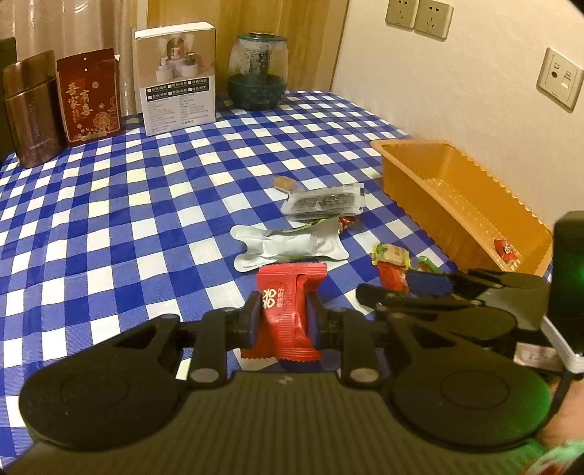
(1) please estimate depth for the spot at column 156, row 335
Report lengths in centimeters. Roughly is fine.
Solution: ~8 cm.
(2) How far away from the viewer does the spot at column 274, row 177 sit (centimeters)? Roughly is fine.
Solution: ~34 cm.
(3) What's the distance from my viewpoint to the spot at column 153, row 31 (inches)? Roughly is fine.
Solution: ~13 in.
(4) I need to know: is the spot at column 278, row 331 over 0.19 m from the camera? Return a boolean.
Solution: False
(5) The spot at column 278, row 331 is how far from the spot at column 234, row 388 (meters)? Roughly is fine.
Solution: ~0.09 m.
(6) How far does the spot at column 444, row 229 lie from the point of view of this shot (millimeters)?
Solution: ~279 mm.
